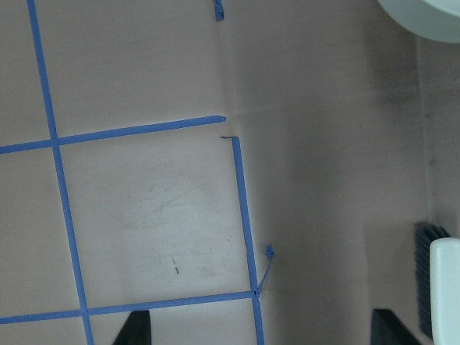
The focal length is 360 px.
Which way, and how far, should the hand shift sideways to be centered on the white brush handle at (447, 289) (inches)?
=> right by 9.2 in
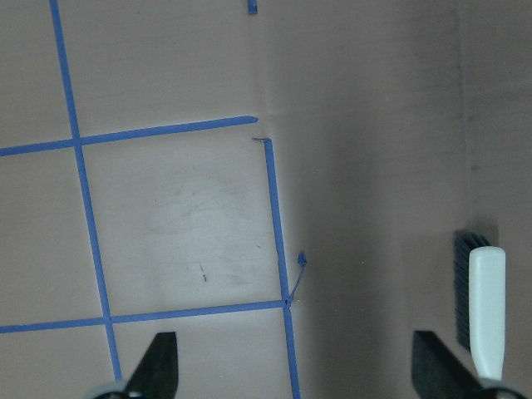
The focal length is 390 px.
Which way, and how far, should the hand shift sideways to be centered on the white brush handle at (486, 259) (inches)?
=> right by 9.0 in
